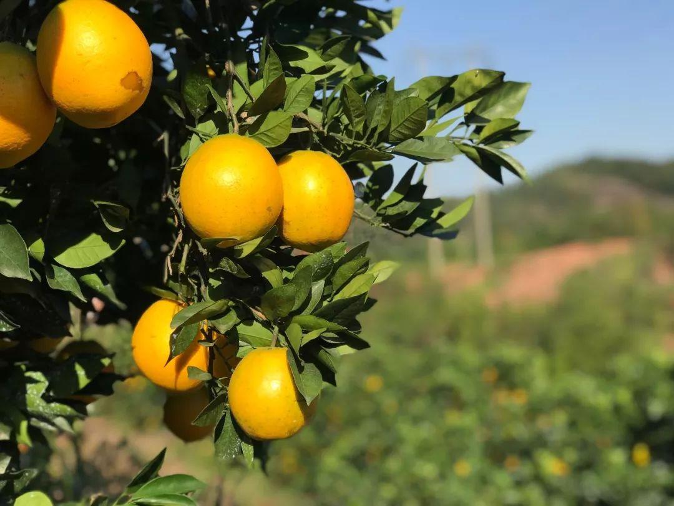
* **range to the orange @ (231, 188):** 25.7 inches
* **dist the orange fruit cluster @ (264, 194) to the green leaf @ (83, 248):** 6.8 inches
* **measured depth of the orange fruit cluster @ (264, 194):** 26.1 inches
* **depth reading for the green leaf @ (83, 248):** 29.4 inches
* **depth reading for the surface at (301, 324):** 27.5 inches
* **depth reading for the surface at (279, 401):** 27.0 inches
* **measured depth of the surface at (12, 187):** 29.7 inches
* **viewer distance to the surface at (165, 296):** 30.4 inches
